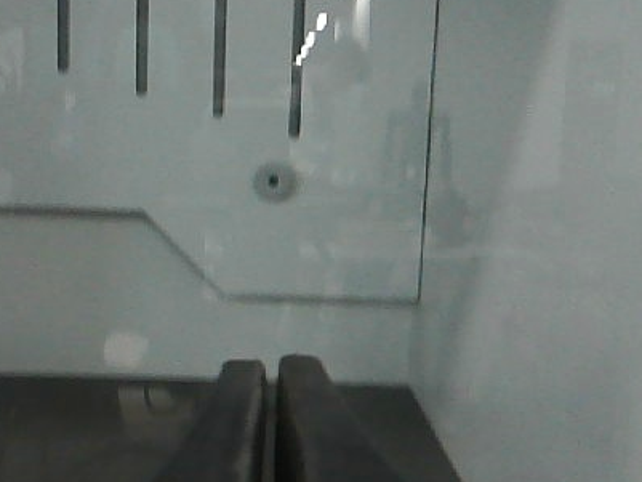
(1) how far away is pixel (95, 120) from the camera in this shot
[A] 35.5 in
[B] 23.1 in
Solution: [A]
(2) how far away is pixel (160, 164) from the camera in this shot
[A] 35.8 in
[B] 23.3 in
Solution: [A]
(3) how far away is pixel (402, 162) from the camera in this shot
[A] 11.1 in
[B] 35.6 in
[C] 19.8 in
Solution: [B]
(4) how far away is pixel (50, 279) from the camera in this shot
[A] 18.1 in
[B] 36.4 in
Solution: [B]
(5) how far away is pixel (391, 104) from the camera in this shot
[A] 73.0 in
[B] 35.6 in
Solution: [B]
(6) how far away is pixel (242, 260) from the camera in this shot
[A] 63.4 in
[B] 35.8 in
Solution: [B]
